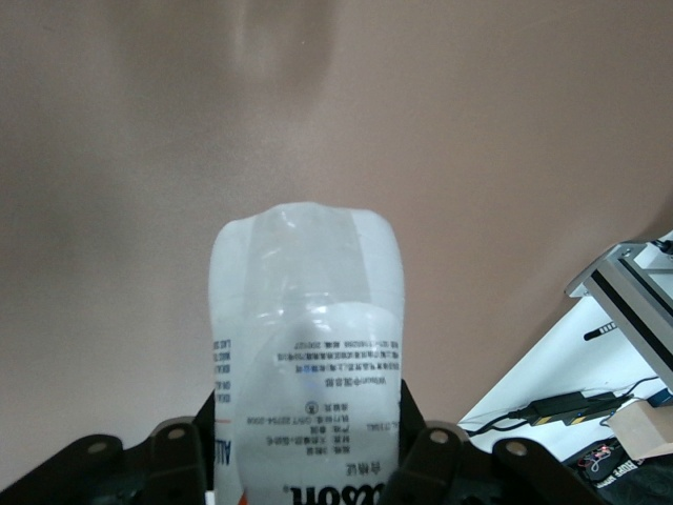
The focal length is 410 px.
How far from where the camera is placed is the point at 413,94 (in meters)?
0.23

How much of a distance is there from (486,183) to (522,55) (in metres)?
0.09

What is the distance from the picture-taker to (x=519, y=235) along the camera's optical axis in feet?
1.15

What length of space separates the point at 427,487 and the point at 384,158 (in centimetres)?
20.8

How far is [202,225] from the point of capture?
0.878 ft

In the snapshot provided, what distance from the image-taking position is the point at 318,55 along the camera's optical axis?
206mm

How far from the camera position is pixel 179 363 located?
14.79 inches

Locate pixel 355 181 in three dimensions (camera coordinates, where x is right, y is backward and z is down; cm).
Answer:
(1.1, -27.0, -5.0)

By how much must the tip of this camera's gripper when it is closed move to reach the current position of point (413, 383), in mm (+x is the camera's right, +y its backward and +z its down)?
(107, -366, 102)

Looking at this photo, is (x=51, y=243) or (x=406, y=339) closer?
(x=51, y=243)

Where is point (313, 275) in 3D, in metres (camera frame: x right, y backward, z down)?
(-0.007, -0.116, 0.005)

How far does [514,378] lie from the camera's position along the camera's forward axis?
604 mm

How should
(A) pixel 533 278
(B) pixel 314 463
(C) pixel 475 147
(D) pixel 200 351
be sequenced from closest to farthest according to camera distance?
(B) pixel 314 463 < (C) pixel 475 147 < (D) pixel 200 351 < (A) pixel 533 278

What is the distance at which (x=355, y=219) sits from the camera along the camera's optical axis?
0.410ft

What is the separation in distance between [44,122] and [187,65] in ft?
0.25

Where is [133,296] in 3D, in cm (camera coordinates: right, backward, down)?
(-15.3, -30.0, 2.9)

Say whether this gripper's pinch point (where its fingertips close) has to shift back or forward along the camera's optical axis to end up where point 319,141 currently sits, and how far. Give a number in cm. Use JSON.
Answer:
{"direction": "forward", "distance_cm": 7.8}

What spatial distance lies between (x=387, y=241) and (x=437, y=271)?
0.25 m

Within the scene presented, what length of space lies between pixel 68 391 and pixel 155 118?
29.3cm

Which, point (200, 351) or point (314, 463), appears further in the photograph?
point (200, 351)

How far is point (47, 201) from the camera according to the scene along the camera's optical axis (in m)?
0.23

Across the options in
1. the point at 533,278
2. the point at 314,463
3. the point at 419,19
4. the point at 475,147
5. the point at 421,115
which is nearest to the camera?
the point at 314,463

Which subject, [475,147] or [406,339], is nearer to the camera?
[475,147]

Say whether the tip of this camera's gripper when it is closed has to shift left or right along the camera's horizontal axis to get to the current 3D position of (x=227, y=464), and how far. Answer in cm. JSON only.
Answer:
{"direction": "left", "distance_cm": 1.9}

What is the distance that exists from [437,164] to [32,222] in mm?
253

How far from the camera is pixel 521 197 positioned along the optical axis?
1.038ft

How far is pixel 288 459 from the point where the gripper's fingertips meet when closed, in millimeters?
63
